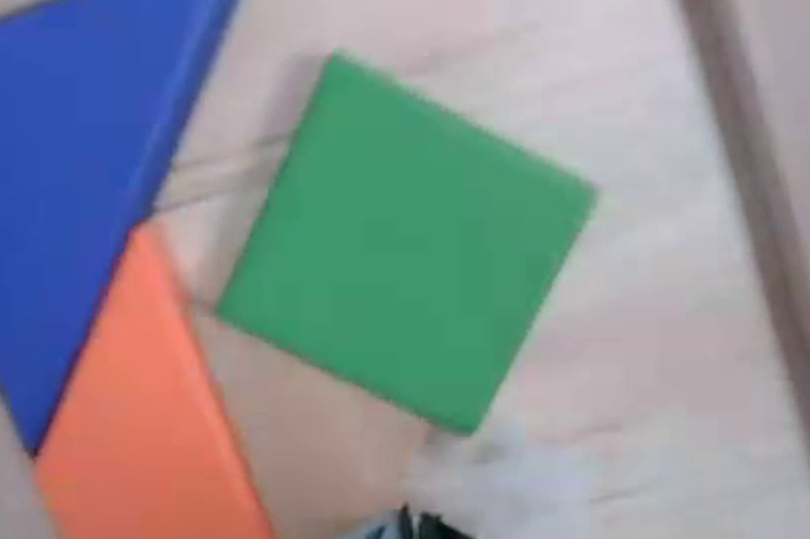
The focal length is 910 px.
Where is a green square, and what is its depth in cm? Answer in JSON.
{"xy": [406, 241], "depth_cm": 11.7}
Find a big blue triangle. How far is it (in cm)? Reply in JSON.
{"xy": [41, 141], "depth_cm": 11.4}
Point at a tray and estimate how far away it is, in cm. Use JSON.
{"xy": [784, 199], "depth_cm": 11.6}
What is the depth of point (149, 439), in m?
0.12
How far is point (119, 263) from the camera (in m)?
0.12
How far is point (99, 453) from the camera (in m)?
0.12
